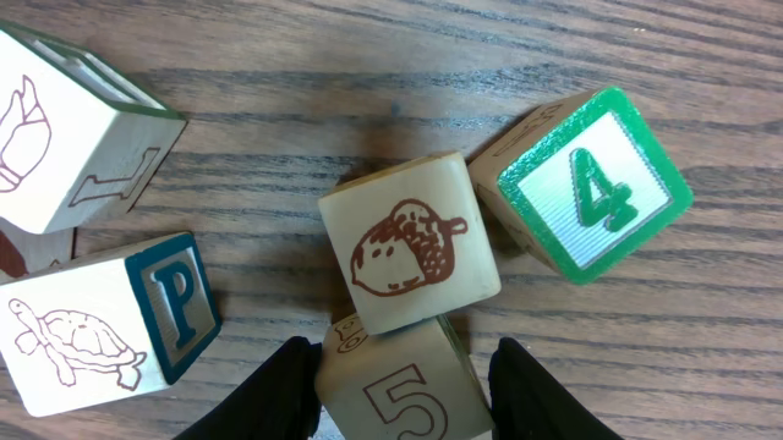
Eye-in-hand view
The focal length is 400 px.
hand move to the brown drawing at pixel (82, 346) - 6cm left; 1cm up; 1cm back.
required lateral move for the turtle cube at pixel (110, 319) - Left.
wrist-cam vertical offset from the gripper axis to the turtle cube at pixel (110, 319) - 2cm up.
